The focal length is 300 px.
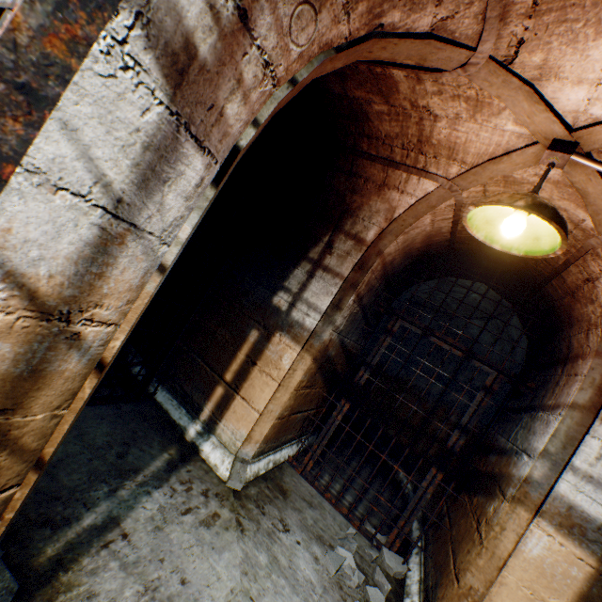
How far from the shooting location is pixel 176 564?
174cm

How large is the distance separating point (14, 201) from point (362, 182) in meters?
2.39

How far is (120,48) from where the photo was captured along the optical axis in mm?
687

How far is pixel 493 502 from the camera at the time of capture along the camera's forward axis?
7.34 feet

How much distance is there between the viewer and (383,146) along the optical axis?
2.29 m

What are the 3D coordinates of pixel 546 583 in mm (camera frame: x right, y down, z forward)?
(1466, 1685, 1794)

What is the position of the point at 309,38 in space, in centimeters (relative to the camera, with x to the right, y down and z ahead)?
(3, -88, 101)

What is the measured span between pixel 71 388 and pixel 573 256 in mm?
2946

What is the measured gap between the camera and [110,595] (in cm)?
144

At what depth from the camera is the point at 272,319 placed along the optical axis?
2.91 meters

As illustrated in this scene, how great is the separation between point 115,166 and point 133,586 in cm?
198

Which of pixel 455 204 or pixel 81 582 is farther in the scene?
pixel 455 204

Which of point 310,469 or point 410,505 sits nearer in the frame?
point 410,505

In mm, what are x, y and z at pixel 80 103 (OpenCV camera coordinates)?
(-498, -445, 679)

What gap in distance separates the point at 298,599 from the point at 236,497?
32.2 inches

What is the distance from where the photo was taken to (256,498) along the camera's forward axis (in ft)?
8.70

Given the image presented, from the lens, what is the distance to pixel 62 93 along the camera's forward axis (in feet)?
1.40

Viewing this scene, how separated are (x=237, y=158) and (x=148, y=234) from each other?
0.43 meters

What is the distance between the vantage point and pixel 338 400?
23.7 ft

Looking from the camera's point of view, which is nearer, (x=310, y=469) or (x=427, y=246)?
(x=427, y=246)

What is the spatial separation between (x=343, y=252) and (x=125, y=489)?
2.43 m

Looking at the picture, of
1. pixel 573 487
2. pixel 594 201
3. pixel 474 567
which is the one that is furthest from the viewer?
pixel 474 567

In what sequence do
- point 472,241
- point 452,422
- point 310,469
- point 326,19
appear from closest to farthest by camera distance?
point 326,19 < point 472,241 < point 310,469 < point 452,422
